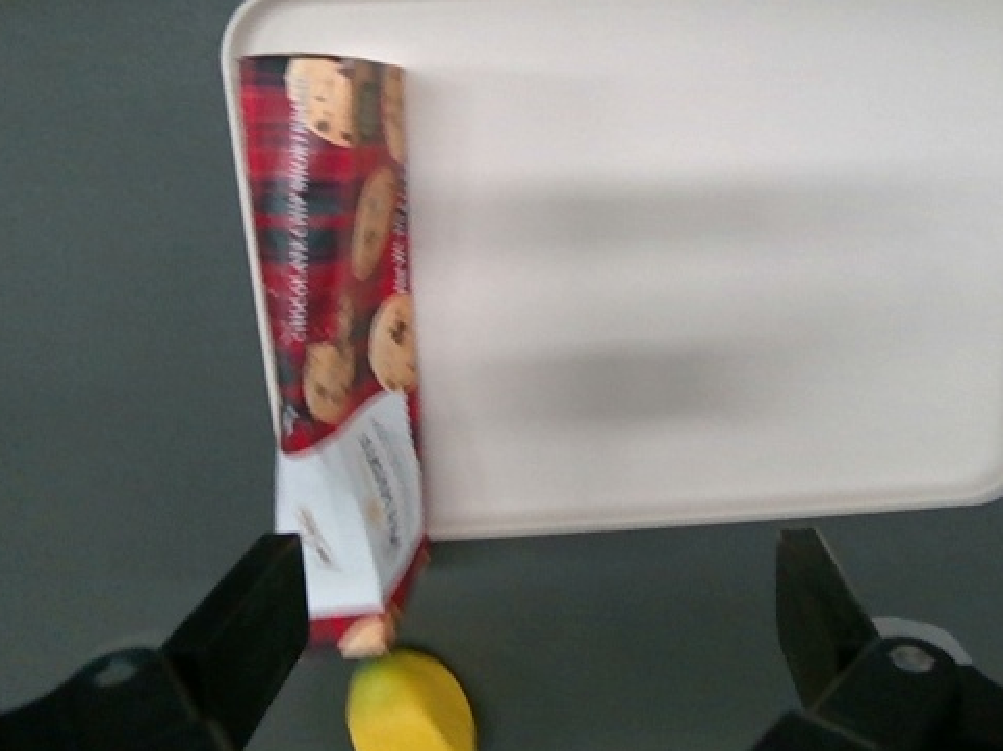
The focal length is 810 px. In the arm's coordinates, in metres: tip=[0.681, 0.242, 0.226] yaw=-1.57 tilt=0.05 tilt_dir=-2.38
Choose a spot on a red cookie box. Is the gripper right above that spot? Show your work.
Red cookie box: at (340, 306)
Going straight down, the gripper lands at: (549, 289)
Error right in the picture ≈ -0.078 m
Error up in the picture ≈ 0.011 m, after correcting for the viewing angle (in raw pixels, the point is below the landing spot)
Picture right, in the arm's axes = (cos(yaw), sin(yaw)) = (cos(-1.57), sin(-1.57)) = (0.001, -1.000)
Picture up, in the arm's axes = (-sin(yaw), cos(yaw)) = (1.000, 0.001)
Move = error right × picture right + error up × picture up = -0.078 × (0.001, -1.000) + 0.011 × (1.000, 0.001) = (0.011, 0.078) m
Target = tip + move = (0.681, 0.242) + (0.011, 0.078) = (0.692, 0.320) m
Length of the move = √(0.011² + 0.078²) = 0.079 m
Lined up (within 0.02 m)? 0.079 ≥ 0.02, so no
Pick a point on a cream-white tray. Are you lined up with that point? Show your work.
Cream-white tray: at (754, 242)
Going straight down, the gripper lands at: (549, 289)
Error right in the picture ≈ 0.098 m
Error up in the picture ≈ 0.021 m
Picture right, in the arm's axes = (cos(yaw), sin(yaw)) = (cos(-1.57), sin(-1.57)) = (0.001, -1.000)
Picture up, in the arm's axes = (-sin(yaw), cos(yaw)) = (1.000, 0.001)
Move = error right × picture right + error up × picture up = 0.098 × (0.001, -1.000) + 0.021 × (1.000, 0.001) = (0.021, -0.098) m
Target = tip + move = (0.681, 0.242) + (0.021, -0.098) = (0.702, 0.144) m
Length of the move = √(0.021² + (-0.098)²) = 0.100 m
Lined up (within 0.02 m)? 0.100 ≥ 0.02, so no
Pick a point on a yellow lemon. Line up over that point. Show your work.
Yellow lemon: at (408, 712)
Going straight down, the gripper lands at: (549, 289)
Error right in the picture ≈ -0.074 m
Error up in the picture ≈ -0.211 m
Picture right, in the arm's axes = (cos(yaw), sin(yaw)) = (cos(-1.57), sin(-1.57)) = (0.001, -1.000)
Picture up, in the arm's axes = (-sin(yaw), cos(yaw)) = (1.000, 0.001)
Move = error right × picture right + error up × picture up = -0.074 × (0.001, -1.000) + (-0.211) × (1.000, 0.001) = (-0.211, 0.074) m
Target = tip + move = (0.681, 0.242) + (-0.211, 0.074) = (0.470, 0.316) m
Length of the move = √((-0.211)² + 0.074²) = 0.224 m
Lined up to begin with (within 0.02 m)? 0.224 ≥ 0.02, so no
